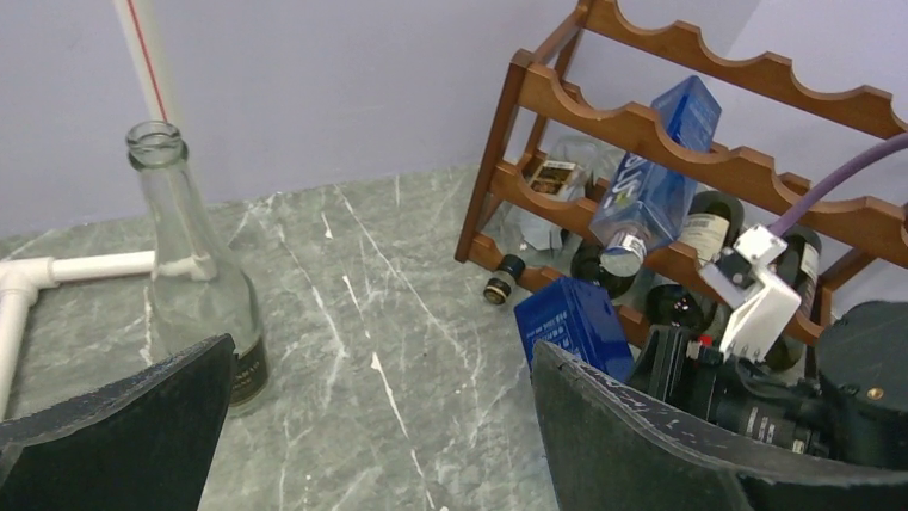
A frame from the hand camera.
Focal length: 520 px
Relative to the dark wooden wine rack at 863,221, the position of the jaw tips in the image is lower.
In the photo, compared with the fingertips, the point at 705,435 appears lower.
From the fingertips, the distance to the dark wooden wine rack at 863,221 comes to 0.445 meters.
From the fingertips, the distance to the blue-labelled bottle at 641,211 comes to 0.380 meters.
